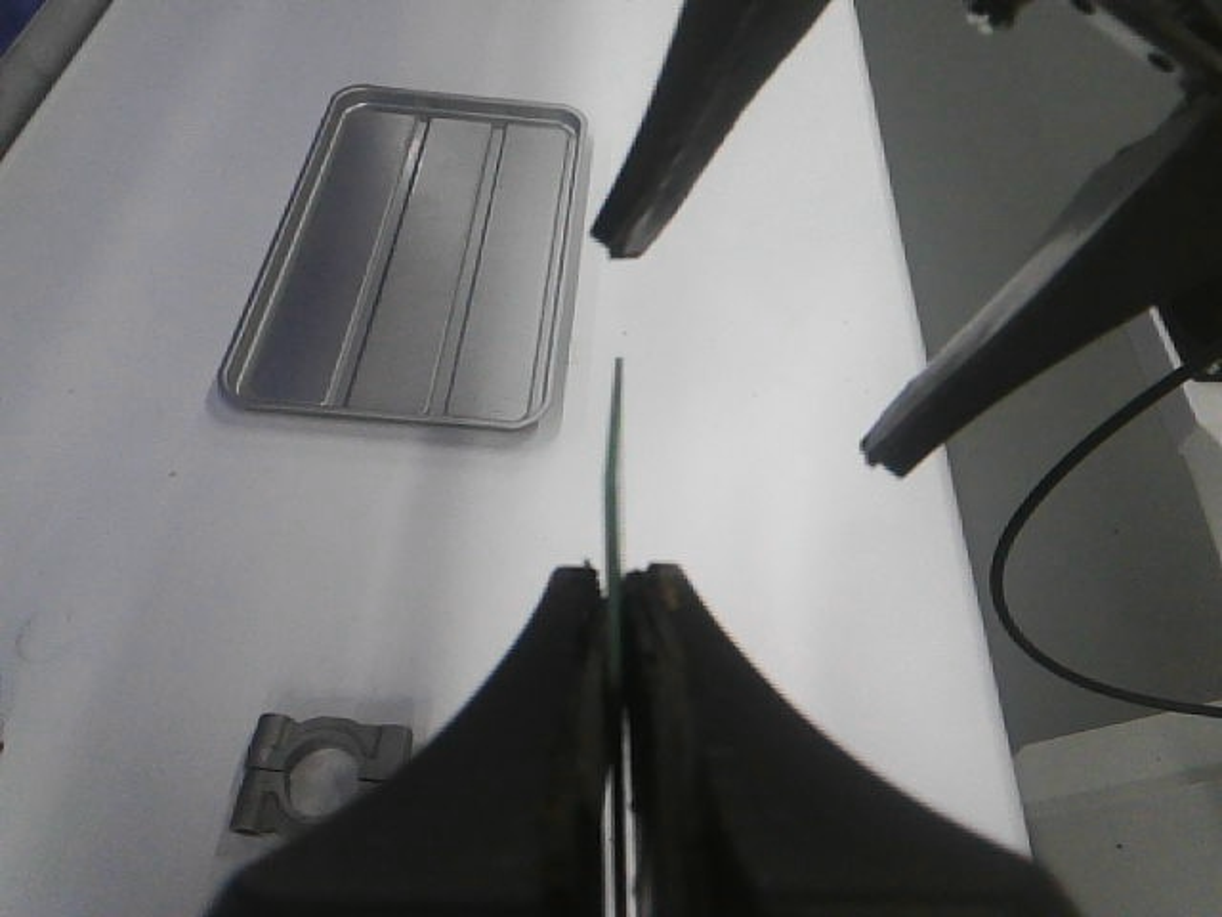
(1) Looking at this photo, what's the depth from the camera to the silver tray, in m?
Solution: about 0.464m
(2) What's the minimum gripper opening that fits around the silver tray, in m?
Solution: about 0.150m
